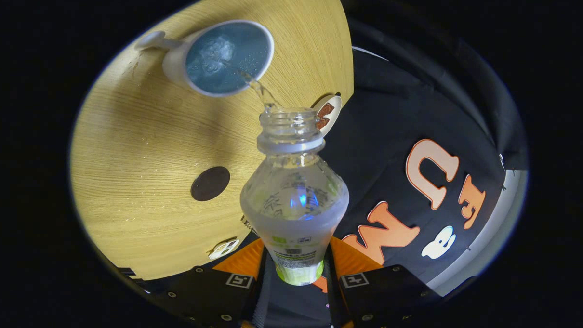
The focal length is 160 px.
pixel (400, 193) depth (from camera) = 54 cm
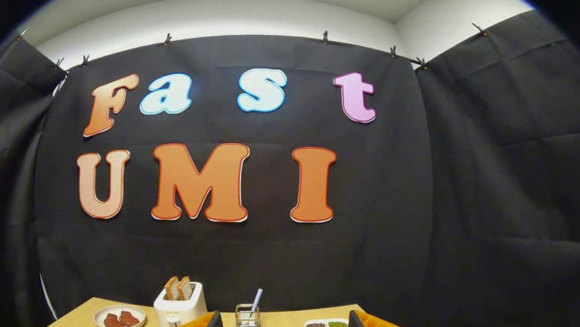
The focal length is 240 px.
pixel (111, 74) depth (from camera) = 90 cm
